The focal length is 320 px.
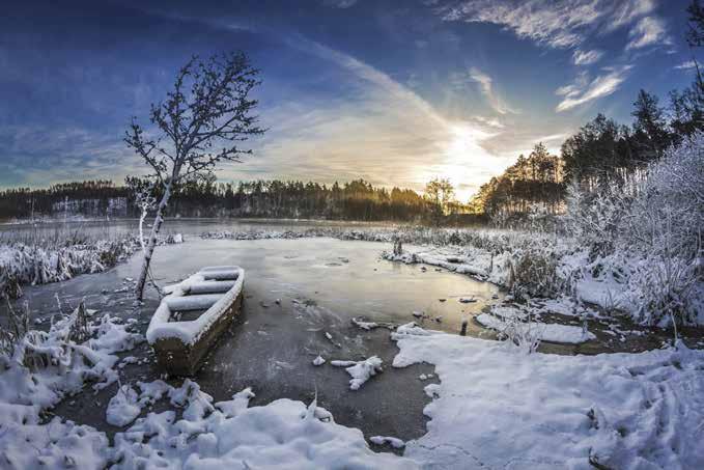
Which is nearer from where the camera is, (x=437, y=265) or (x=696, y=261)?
(x=696, y=261)

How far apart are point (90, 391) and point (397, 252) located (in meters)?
15.8

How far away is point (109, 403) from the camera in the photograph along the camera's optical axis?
450 cm

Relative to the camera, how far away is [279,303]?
32.1ft

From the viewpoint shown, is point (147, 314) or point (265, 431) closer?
point (265, 431)

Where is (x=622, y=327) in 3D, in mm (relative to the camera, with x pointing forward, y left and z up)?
(7688, -6545, -2232)

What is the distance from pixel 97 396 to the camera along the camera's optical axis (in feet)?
15.5

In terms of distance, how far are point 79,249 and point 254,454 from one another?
17884 mm

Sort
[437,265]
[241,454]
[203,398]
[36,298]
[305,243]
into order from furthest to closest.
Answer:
[305,243] → [437,265] → [36,298] → [203,398] → [241,454]

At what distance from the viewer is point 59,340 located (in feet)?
16.9

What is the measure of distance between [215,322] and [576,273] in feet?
39.9

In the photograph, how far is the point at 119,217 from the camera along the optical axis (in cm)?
7619

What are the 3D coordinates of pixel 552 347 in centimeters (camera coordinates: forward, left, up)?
(667, -420, -235)

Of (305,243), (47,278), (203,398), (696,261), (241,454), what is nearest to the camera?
(241,454)

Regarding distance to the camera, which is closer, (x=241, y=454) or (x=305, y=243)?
(x=241, y=454)

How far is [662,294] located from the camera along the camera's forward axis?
24.5ft

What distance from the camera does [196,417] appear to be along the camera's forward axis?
13.6 feet

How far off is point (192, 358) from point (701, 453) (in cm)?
655

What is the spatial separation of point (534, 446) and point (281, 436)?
2.88 metres

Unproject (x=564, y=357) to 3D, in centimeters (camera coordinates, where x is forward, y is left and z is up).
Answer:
(573, -383, -221)

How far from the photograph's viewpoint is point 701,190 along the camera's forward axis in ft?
24.6

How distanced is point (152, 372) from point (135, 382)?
31cm

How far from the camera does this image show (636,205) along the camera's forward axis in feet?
29.5
